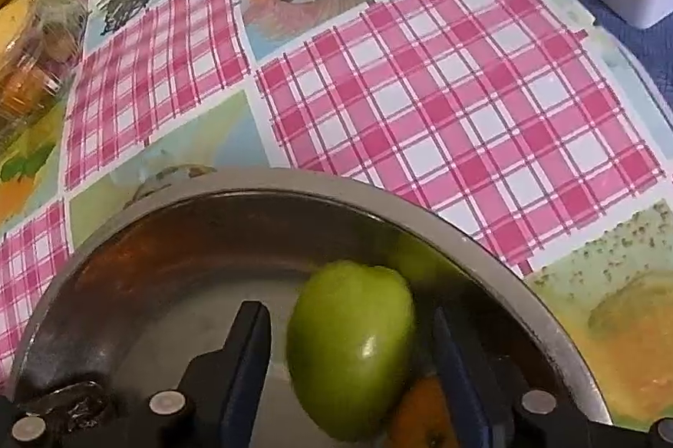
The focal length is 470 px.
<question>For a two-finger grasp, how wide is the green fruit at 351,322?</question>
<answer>~1.3 inches.</answer>
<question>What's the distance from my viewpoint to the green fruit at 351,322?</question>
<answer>~4.5 inches.</answer>
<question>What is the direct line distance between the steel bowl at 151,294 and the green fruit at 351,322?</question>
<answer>~4.0 inches.</answer>
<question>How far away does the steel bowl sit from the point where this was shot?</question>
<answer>~6.9 inches.</answer>
